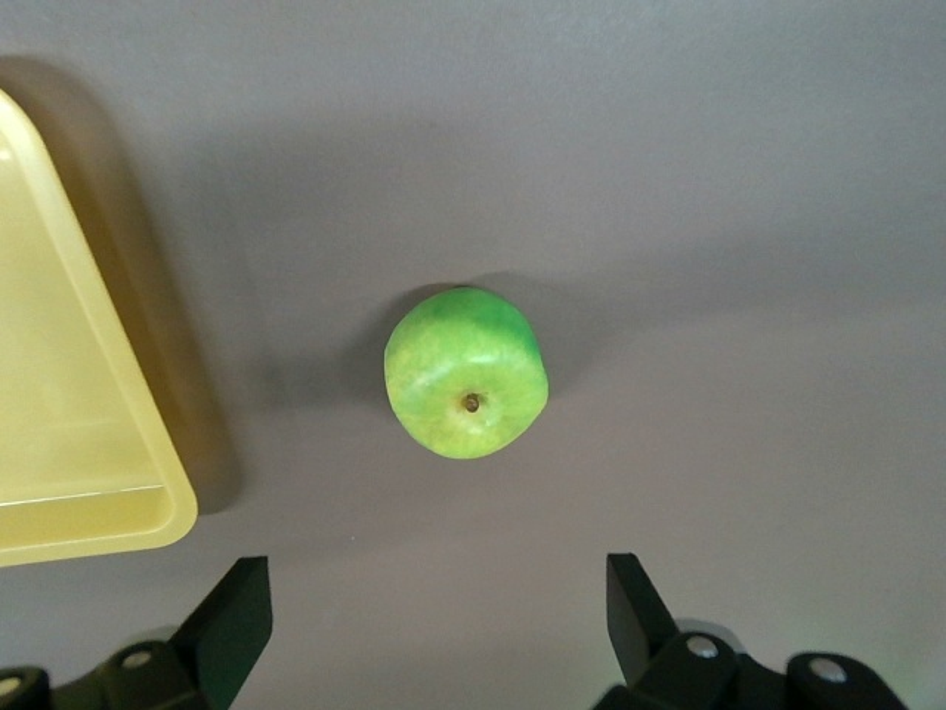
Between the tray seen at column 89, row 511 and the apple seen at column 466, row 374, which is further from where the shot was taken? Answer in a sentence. Of the apple seen at column 466, row 374 and the tray seen at column 89, row 511, the one with the larger depth is the tray.
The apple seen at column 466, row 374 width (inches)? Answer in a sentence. The apple seen at column 466, row 374 has a width of 3.0 inches.
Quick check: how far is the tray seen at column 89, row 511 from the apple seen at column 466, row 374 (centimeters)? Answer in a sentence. From the tray seen at column 89, row 511 to the apple seen at column 466, row 374 it is 26.7 centimeters.
